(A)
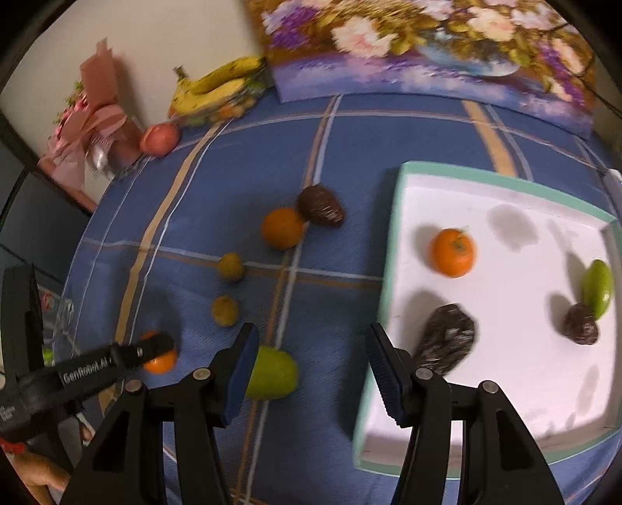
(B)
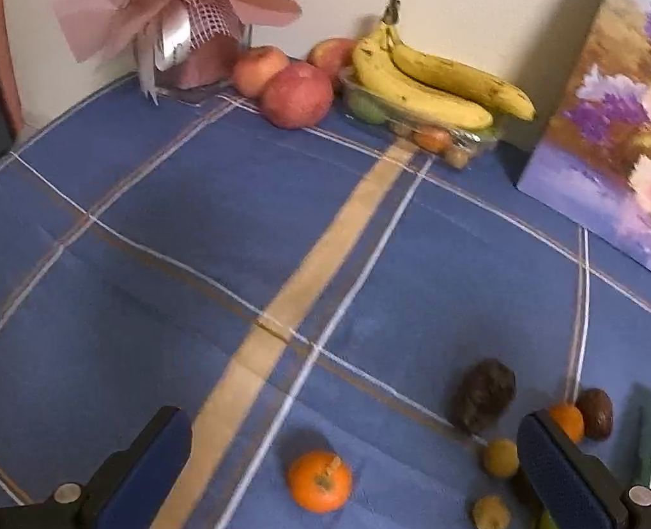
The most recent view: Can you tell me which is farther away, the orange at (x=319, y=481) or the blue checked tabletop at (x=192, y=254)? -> the blue checked tabletop
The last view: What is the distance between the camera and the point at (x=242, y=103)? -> 17.0 inches
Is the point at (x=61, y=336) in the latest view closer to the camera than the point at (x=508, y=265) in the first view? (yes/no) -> no
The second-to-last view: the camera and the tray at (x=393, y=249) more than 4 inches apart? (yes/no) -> yes
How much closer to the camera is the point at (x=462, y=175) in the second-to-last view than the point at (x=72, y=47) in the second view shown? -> 5.2 inches
